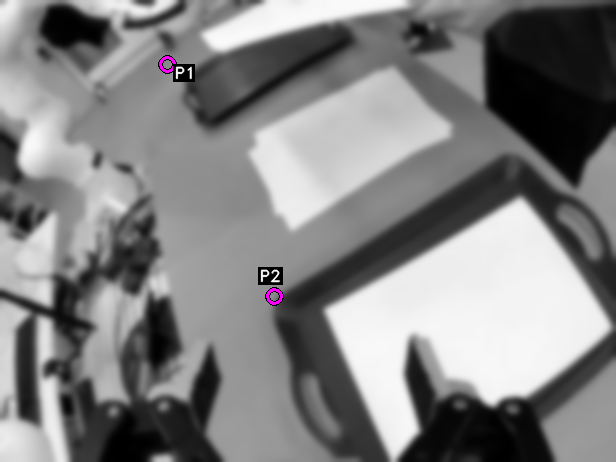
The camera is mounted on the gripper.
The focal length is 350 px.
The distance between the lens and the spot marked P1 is 338.7 cm.
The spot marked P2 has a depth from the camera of 47.0 cm.
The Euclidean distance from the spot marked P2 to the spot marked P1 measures 391.9 cm.
